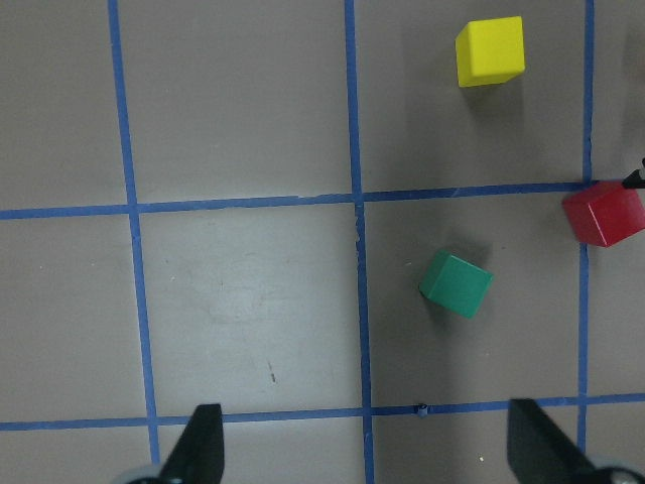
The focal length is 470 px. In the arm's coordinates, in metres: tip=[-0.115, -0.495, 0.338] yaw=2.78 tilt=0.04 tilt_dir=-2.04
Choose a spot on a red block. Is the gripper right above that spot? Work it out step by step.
Red block: pixel (606, 214)
Where the gripper would land: (338, 275)
Offset right in the picture ~ 0.256 m
Offset up in the picture ~ 0.061 m
Picture right, in the arm's axes = (cos(yaw), sin(yaw)) = (cos(2.78), sin(2.78)) = (-0.935, 0.354)
Picture up, in the arm's axes = (-sin(yaw), cos(yaw)) = (-0.354, -0.935)
Move = offset right * picture right + offset up * picture up = 0.256 * (-0.935, 0.354) + 0.061 * (-0.354, -0.935) = (-0.261, 0.034) m
Goal = tip + move = (-0.115, -0.495) + (-0.261, 0.034) = (-0.376, -0.461) m
Distance to move = sqrt((-0.261)**2 + 0.034**2) = 0.263 m
Lined up (within 0.02 m)? 0.263 >= 0.02, so no
